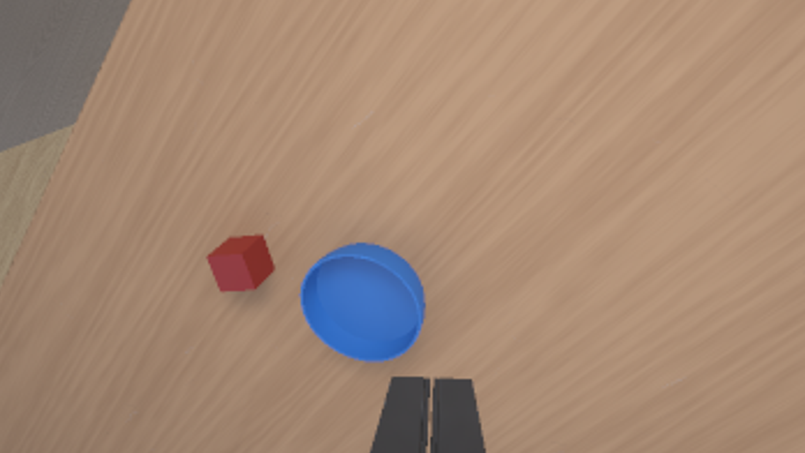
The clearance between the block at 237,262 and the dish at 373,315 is 25 millimeters.
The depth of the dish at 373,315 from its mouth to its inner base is 14 millimeters.
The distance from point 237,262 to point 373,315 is 81 millimeters.
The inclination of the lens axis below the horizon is 58 degrees.
